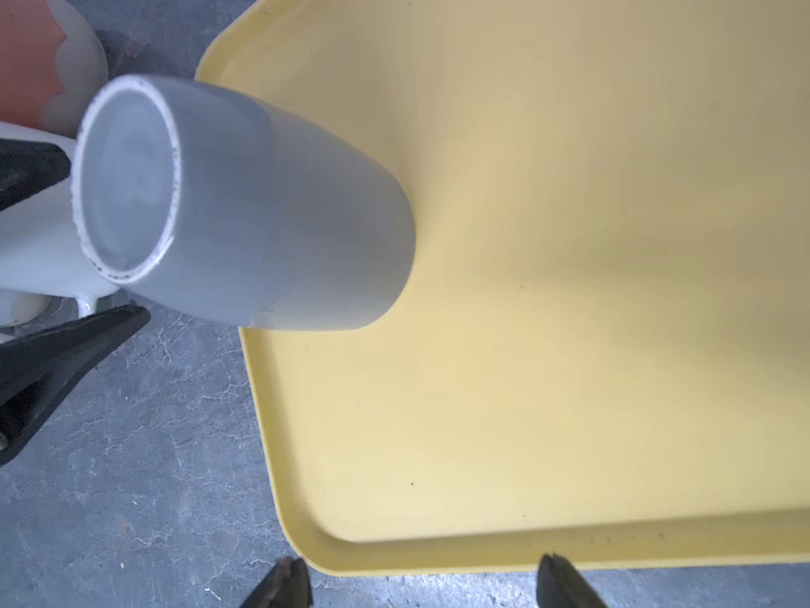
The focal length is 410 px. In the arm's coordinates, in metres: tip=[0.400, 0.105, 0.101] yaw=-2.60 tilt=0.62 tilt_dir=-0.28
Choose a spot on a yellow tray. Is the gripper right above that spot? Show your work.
Yellow tray: pixel (686, 356)
Going straight down, the gripper lands at: (506, 467)
Gap right in the image ≈ 0.065 m
Gap up in the image ≈ 0.045 m
Image right, in the arm's axes = (cos(yaw), sin(yaw)) = (cos(-2.60), sin(-2.60)) = (-0.857, -0.516)
Image up, in the arm's axes = (-sin(yaw), cos(yaw)) = (0.516, -0.857)
Move = gap right · image right + gap up · image up = 0.065 · (-0.857, -0.516) + 0.045 · (0.516, -0.857) = (-0.032, -0.072) m
Goal = tip + move = (0.400, 0.105) + (-0.032, -0.072) = (0.368, 0.033) m
Distance to move = √((-0.032)² + (-0.072)²) = 0.079 m
Lined up (within 0.02 m)? 0.079 ≥ 0.02, so no
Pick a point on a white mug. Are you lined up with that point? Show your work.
White mug: pixel (17, 252)
Going straight down, the gripper lands at: (506, 467)
Gap right in the image ≈ -0.251 m
Gap up in the image ≈ 0.094 m
Image right, in the arm's axes = (cos(yaw), sin(yaw)) = (cos(-2.60), sin(-2.60)) = (-0.857, -0.516)
Image up, in the arm's axes = (-sin(yaw), cos(yaw)) = (0.516, -0.857)
Move = gap right · image right + gap up · image up = -0.251 · (-0.857, -0.516) + 0.094 · (0.516, -0.857) = (0.264, 0.049) m
Goal = tip + move = (0.400, 0.105) + (0.264, 0.049) = (0.664, 0.154) m
Distance to move = √(0.264² + 0.049²) = 0.269 m
Lined up (within 0.02 m)? 0.269 ≥ 0.02, so no
